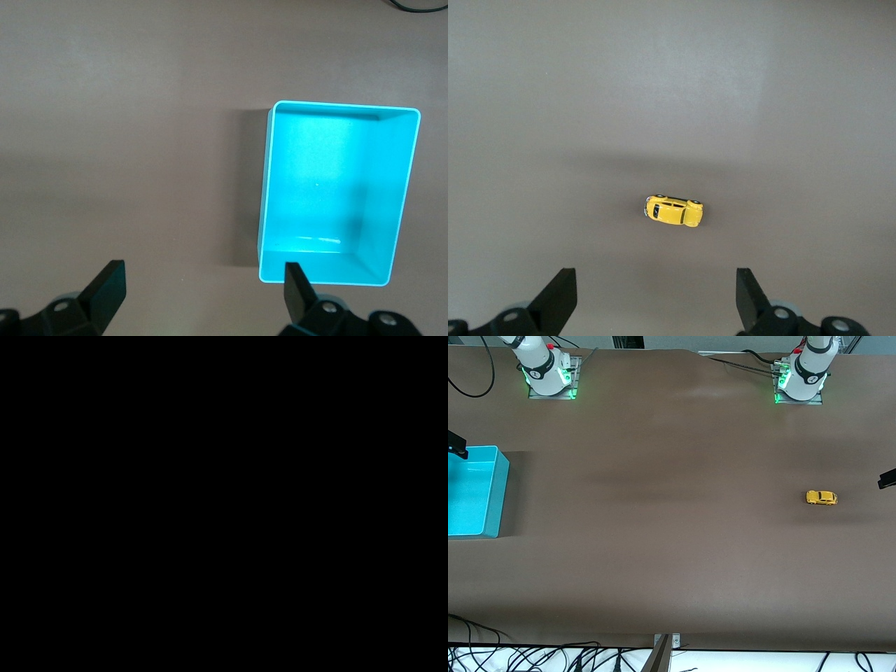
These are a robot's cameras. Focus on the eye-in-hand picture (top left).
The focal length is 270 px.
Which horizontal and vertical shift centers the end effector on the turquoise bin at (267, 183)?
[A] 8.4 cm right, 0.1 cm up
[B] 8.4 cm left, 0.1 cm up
[A]

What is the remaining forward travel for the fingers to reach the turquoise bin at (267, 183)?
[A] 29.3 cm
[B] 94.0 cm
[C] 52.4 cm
[A]

